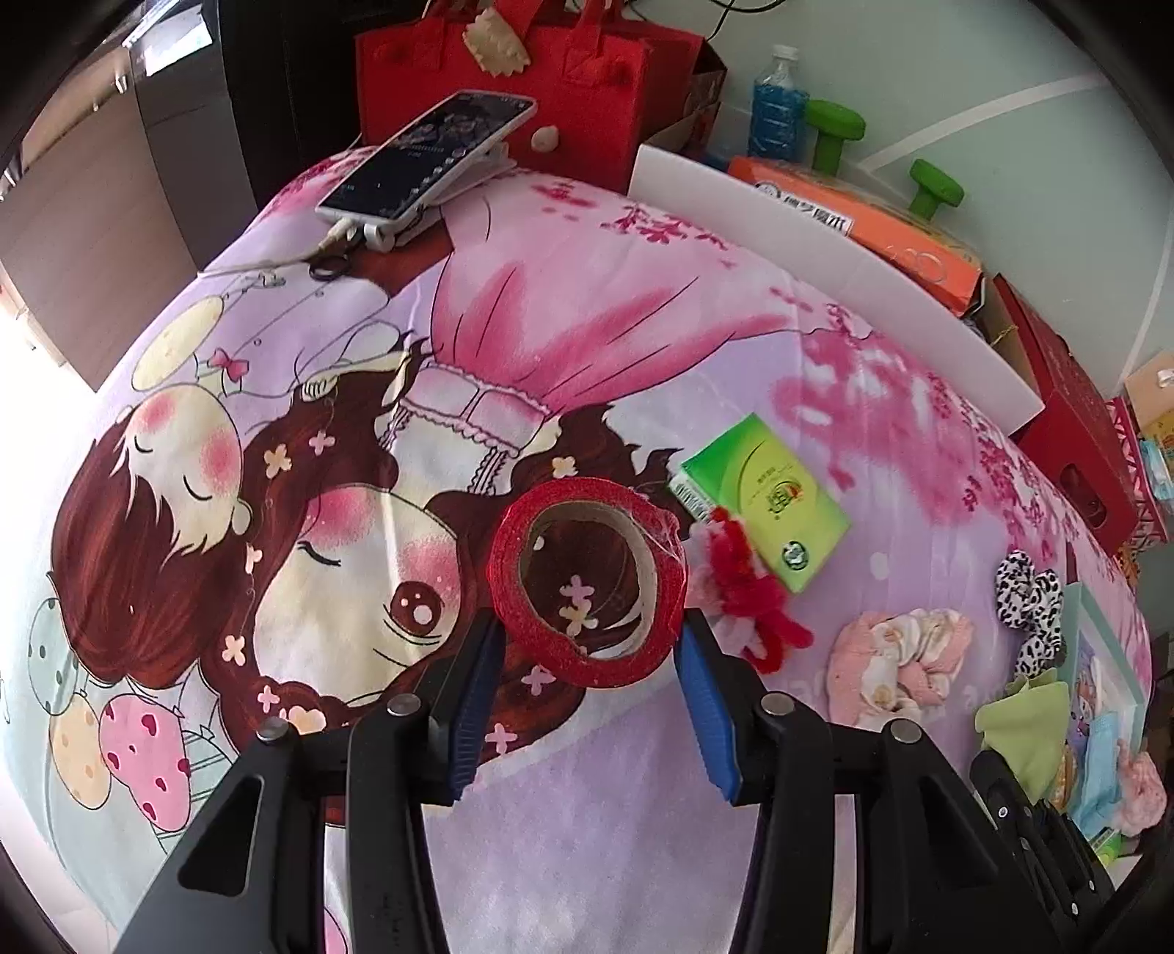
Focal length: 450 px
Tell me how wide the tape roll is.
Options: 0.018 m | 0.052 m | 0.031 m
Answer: 0.052 m
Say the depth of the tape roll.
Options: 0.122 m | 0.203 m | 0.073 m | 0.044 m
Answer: 0.122 m
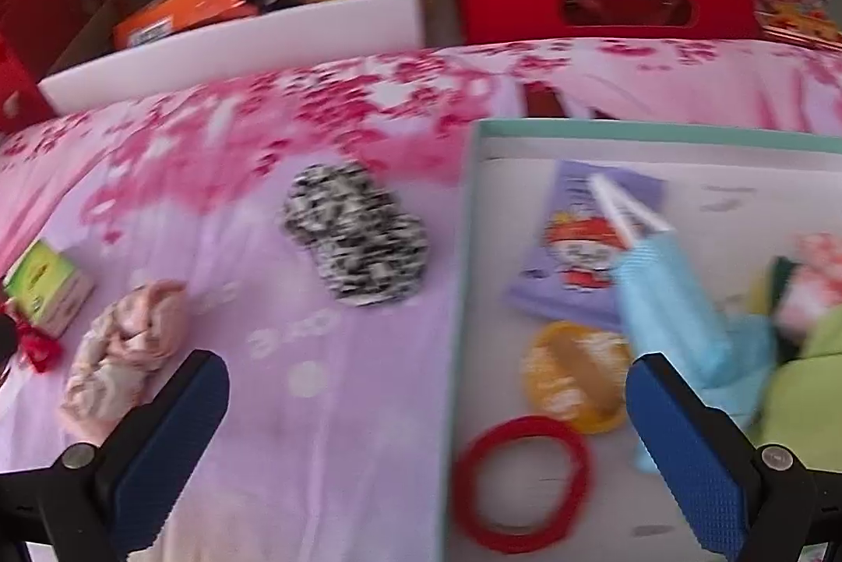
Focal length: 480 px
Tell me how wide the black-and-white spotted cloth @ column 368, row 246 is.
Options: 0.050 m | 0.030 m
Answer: 0.050 m
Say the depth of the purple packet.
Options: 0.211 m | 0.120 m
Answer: 0.211 m
